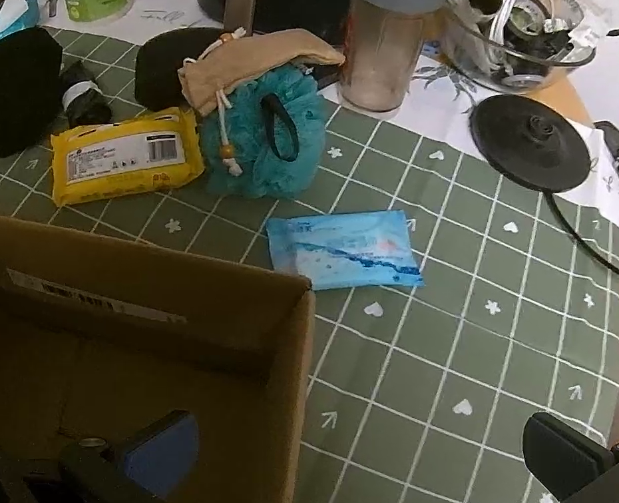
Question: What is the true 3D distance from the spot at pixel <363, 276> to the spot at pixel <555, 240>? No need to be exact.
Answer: 21 cm

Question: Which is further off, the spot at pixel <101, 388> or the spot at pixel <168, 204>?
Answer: the spot at pixel <168, 204>

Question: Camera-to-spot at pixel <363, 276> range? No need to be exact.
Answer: 39 cm

